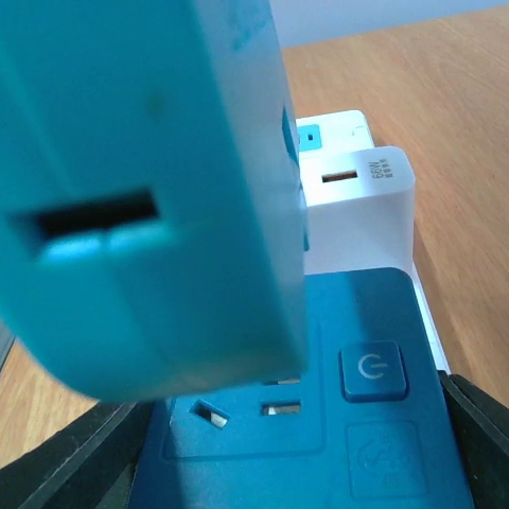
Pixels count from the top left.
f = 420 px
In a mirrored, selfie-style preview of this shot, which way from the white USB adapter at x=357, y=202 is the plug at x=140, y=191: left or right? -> right
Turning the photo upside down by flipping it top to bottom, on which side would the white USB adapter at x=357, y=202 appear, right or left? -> right
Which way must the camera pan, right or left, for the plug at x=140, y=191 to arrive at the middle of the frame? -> left
